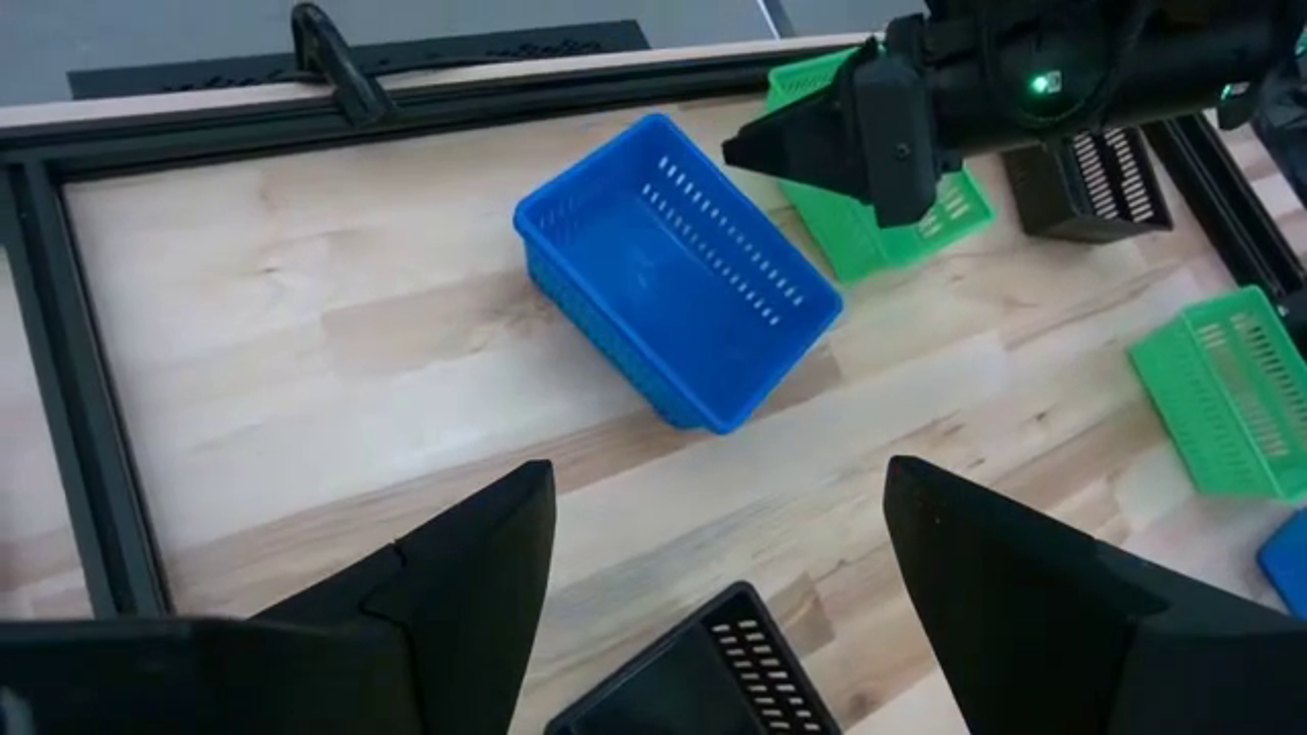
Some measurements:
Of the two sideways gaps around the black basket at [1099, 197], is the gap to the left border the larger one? Yes
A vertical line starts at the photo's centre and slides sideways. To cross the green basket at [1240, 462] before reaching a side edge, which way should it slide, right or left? Right
